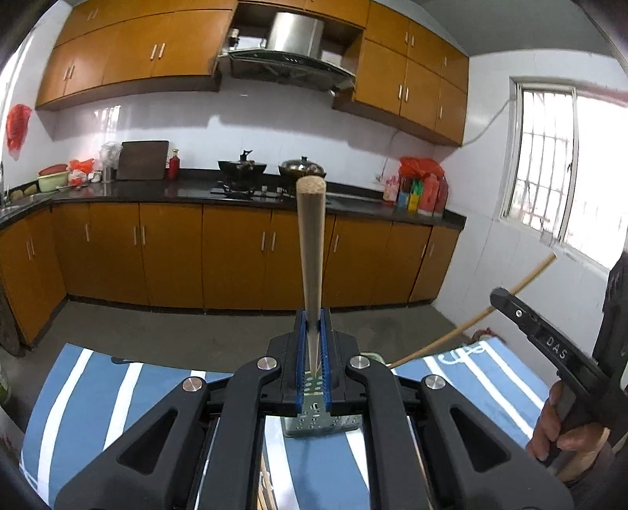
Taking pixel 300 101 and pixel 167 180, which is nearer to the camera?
pixel 167 180

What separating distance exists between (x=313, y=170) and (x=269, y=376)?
1.524 meters

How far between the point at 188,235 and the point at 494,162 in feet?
7.359

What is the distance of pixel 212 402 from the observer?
0.061 metres

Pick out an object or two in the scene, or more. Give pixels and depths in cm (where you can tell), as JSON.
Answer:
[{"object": "steel range hood", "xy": [293, 43]}, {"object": "perforated metal holder", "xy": [314, 426], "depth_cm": 30.2}, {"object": "striped cloth", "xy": [79, 392]}, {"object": "wooden chopstick", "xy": [310, 251]}]

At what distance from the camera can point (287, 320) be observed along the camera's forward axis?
5.284ft

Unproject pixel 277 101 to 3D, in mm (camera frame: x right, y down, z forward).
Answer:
(-269, -1164, 1564)

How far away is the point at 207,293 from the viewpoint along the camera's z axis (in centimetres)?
139.4

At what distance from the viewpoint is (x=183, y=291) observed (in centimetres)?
134.0

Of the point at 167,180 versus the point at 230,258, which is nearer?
the point at 230,258

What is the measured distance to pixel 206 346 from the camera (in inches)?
48.03

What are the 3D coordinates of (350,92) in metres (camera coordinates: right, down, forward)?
(0.258, -1.124, 1.398)

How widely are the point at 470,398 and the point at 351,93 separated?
1.747 m

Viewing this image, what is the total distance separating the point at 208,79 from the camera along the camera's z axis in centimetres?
112.2

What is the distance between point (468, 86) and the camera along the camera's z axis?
1.503 meters

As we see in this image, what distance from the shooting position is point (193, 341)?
1225mm

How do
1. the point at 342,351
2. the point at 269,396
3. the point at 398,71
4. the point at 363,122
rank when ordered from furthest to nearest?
the point at 363,122 > the point at 398,71 > the point at 342,351 > the point at 269,396

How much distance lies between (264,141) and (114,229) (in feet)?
4.009
